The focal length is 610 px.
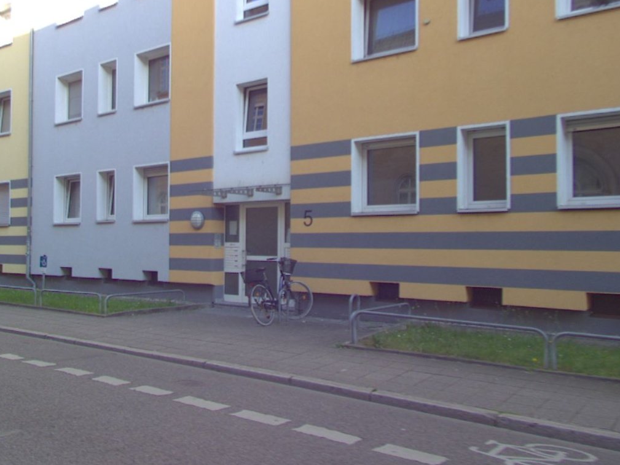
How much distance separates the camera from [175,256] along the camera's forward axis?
13.7m

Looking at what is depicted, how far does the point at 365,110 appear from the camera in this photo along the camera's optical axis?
1131 centimetres

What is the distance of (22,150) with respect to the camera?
17.2 m

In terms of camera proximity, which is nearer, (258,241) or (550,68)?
(550,68)

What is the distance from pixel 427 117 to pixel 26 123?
1226 cm

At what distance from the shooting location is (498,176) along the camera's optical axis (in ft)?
34.4

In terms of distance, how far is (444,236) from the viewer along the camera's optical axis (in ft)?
34.6

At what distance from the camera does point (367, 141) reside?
38.2 ft

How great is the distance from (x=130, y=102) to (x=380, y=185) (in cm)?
686

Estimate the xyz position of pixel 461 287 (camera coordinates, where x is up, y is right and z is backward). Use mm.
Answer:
(-860, 2371, -10355)

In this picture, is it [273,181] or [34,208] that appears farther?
[34,208]

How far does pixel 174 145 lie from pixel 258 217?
2683mm

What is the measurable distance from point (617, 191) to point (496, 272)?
1.97m

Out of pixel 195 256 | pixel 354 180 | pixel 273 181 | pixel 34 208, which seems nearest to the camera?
pixel 354 180

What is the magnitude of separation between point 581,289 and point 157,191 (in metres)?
9.55

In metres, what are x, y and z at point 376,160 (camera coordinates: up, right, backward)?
(1.30, 1.18, -11.66)

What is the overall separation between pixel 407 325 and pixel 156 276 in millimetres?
6910

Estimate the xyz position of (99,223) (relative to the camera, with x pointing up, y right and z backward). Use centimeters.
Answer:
(21, -541, -1521)

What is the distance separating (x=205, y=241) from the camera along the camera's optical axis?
1328cm

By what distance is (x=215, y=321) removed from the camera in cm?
1094

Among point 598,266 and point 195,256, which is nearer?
point 598,266

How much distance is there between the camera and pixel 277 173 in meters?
12.4

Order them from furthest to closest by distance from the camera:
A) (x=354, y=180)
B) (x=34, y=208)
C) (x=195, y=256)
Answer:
(x=34, y=208) → (x=195, y=256) → (x=354, y=180)
